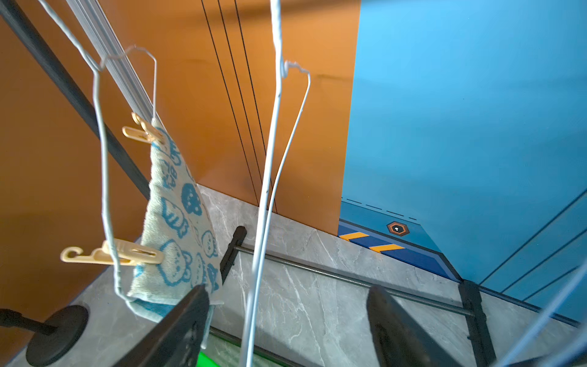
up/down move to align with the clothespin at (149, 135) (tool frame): 0.9 centimetres up
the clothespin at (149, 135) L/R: Left
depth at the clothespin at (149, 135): 29.2 centimetres
